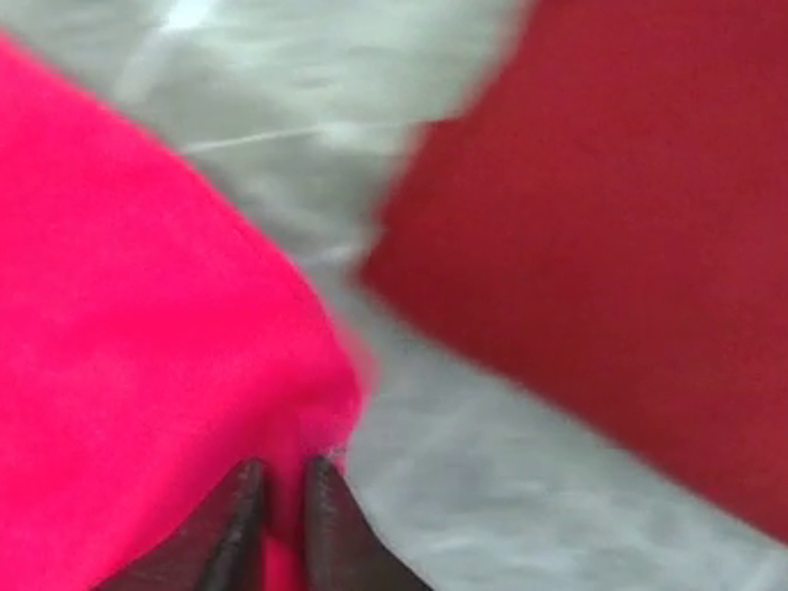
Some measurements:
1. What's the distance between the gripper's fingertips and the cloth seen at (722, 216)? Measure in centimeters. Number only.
12.6
